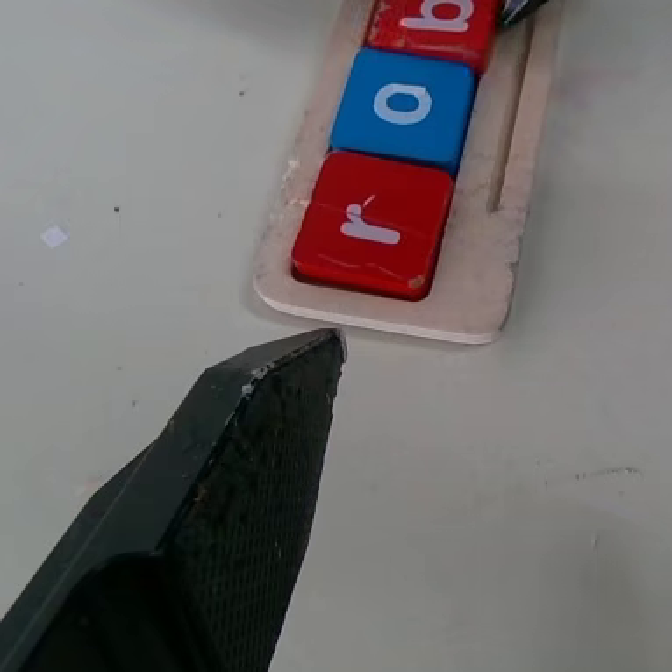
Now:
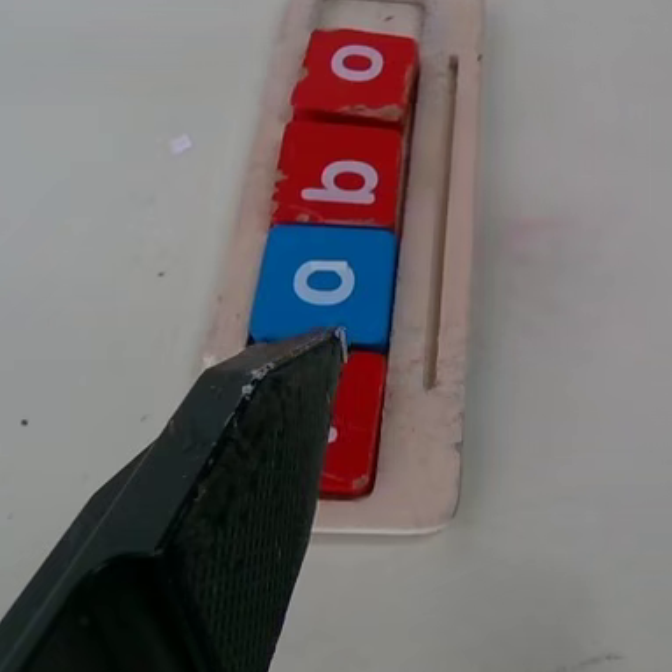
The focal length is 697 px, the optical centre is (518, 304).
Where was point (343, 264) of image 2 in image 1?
[421, 89]
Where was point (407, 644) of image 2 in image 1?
[444, 432]
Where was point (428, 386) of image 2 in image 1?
[492, 209]
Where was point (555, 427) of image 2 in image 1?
[607, 264]
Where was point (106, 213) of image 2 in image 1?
[212, 29]
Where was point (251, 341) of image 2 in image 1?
[332, 150]
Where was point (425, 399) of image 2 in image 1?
[487, 220]
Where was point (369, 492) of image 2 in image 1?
[425, 295]
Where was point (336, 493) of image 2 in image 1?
[393, 292]
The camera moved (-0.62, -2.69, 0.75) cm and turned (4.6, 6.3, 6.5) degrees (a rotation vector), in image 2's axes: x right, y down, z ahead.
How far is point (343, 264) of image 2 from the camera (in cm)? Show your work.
In image 1: (421, 89)
Lens distortion: small
With the camera's turn undone = (421, 89) rotated by (-4.6, -6.3, -6.5) degrees = (323, 161)
Disparity in y = 161 - 264 = -103 px
Pixels from centre = 161 - 304 = -143 px
Depth = (focal length × move down - pixels from centre × move ahead) / disparity = (697 × (-2.69) - (-143) × 0.75) / (-103) = (-1874.93 - (-107.25)) / (-103) = -1767.68 / (-103) = 17.2 cm
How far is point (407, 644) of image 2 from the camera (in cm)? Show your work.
In image 1: (444, 432)
Lens distortion: small
With the camera's turn undone = (444, 432) rotated by (-4.6, -6.3, -6.5) degrees = (382, 506)
Disparity in y = 506 - 644 = -138 px
Pixels from centre = 506 - 304 = 202 px
Depth = (focal length × move down - pixels from centre × move ahead) / disparity = (697 × (-2.69) - 202 × 0.75) / (-138) = (-1874.93 - 151.5) / (-138) = -2026.43 / (-138) = 14.7 cm
